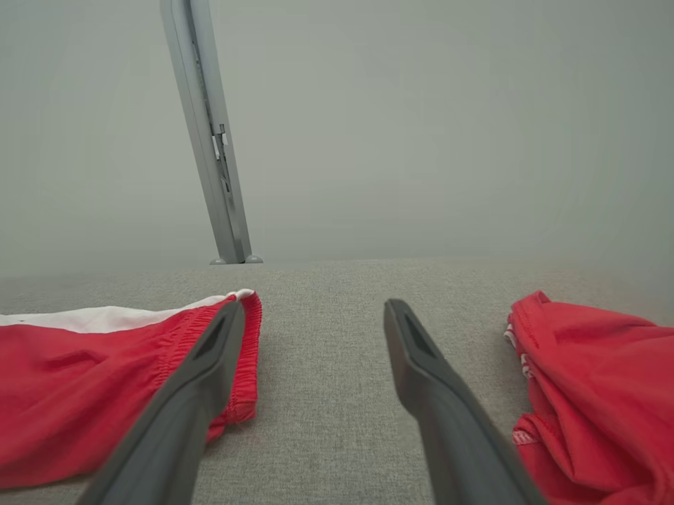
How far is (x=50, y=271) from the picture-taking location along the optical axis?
757 millimetres

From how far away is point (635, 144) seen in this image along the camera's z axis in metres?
0.623

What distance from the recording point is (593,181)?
65.3 cm

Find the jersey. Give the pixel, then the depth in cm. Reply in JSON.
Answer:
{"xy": [618, 392], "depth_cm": 18.5}

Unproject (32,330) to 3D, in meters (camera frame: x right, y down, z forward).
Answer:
(-0.244, 0.061, 0.250)

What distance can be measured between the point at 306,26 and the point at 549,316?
559 millimetres

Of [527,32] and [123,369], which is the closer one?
[123,369]

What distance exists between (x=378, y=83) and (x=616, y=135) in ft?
1.347

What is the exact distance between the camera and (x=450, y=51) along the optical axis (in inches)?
22.88

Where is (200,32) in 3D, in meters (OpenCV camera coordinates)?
(-0.229, -0.367, 0.581)

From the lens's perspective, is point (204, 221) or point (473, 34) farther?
point (204, 221)

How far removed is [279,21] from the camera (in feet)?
1.876

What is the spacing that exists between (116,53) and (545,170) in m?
0.775

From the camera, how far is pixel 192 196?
0.686 metres

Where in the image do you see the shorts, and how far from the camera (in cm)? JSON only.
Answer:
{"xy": [35, 392], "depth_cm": 19.5}

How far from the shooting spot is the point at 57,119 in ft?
2.040

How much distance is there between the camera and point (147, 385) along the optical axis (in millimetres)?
192

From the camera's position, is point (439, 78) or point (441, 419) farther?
point (439, 78)

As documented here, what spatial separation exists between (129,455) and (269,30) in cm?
66.1
